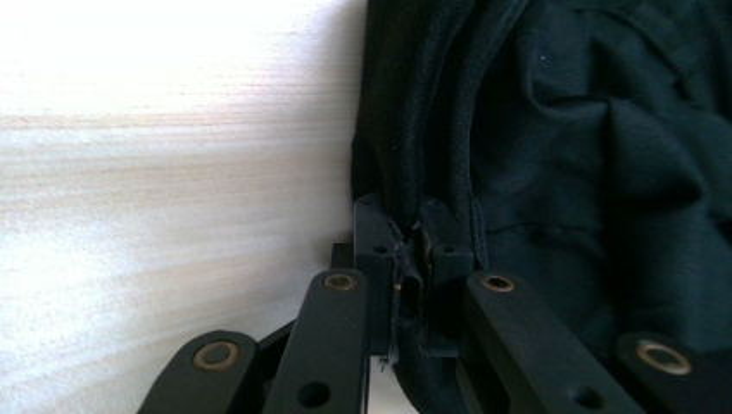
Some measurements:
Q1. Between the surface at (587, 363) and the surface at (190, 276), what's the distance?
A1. Straight line: 10.8 centimetres.

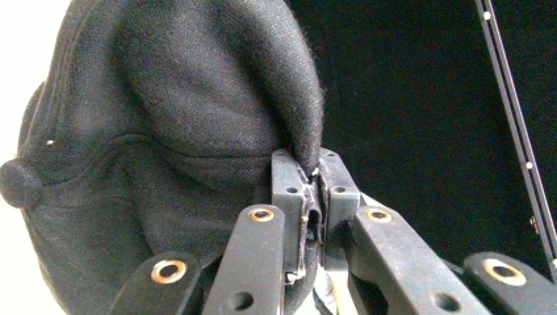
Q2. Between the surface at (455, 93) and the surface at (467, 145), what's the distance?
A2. Straight line: 21.1 centimetres.

